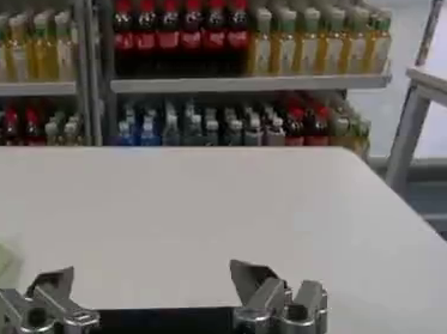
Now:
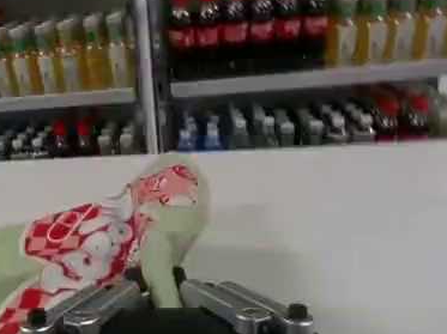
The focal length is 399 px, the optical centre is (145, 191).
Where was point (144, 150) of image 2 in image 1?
[84, 136]
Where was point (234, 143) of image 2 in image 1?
[166, 136]
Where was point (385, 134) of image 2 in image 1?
[292, 135]
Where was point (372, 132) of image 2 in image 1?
[282, 133]
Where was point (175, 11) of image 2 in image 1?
[118, 15]
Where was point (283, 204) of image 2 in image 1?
[143, 187]
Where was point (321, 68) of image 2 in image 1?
[241, 76]
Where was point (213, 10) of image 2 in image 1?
[150, 17]
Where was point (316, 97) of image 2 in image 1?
[241, 99]
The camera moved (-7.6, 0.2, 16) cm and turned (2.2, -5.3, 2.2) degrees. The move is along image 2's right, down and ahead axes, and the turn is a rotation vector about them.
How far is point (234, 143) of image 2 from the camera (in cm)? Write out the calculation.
Match in image 1: (166, 136)
Lens distortion: small
With the camera's turn undone = (166, 136) rotated by (-2.2, 5.3, -2.2) degrees = (201, 150)
Disparity in x = 201 − 234 = -33 px
Pixels from centre = 201 − 145 = 56 px
Depth = (focal length × move right − pixels from centre × move ahead) / disparity = (399 × (-7.6) − 56 × 16) / (-33) = (-3032.4 − 896) / (-33) = -3928.4 / (-33) = 119.0 cm
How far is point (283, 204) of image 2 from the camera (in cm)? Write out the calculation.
Match in image 1: (143, 187)
Lens distortion: small
With the camera's turn undone = (143, 187) rotated by (-2.2, 5.3, -2.2) degrees = (180, 202)
Disparity in x = 180 − 283 = -103 px
Pixels from centre = 180 − 145 = 35 px
Depth = (focal length × move right − pixels from centre × move ahead) / disparity = (399 × (-7.6) − 35 × 16) / (-103) = (-3032.4 − 560) / (-103) = -3592.4 / (-103) = 34.9 cm
